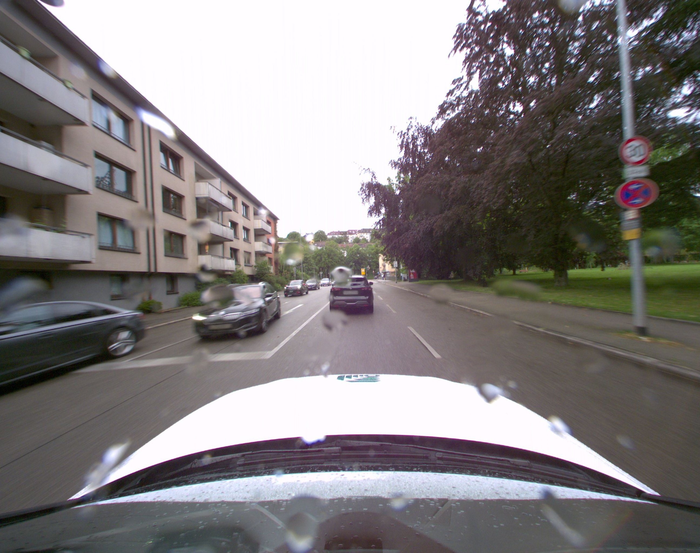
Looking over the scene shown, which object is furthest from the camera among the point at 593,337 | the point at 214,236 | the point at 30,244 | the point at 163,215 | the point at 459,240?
the point at 459,240

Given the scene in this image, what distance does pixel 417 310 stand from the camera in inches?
439

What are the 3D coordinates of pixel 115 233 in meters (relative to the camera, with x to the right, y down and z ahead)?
(-11.97, -2.04, 13.10)

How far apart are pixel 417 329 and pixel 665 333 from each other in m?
5.06

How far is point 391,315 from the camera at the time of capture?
10.1 metres

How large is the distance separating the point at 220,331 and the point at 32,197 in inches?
414

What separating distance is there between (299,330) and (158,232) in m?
13.8

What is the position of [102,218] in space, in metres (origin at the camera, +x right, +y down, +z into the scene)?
(-12.17, -2.68, 12.63)

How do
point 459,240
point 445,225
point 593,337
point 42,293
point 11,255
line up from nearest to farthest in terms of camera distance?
point 593,337
point 11,255
point 42,293
point 445,225
point 459,240

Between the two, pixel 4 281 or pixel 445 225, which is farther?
pixel 445 225

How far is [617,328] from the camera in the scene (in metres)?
5.89

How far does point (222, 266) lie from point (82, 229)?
10715mm

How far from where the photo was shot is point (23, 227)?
390 inches

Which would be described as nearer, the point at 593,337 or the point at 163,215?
the point at 593,337

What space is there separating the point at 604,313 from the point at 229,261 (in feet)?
79.3

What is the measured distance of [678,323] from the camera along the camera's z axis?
612 centimetres

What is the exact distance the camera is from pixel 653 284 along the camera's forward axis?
1394cm

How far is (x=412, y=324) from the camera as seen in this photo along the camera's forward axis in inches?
324

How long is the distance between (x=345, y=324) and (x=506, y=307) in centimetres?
664

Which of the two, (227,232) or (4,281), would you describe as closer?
(4,281)

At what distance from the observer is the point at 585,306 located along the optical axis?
8.92m

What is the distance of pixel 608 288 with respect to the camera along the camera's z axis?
13639mm

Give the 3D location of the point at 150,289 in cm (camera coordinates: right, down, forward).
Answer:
(-1190, 81, 1521)
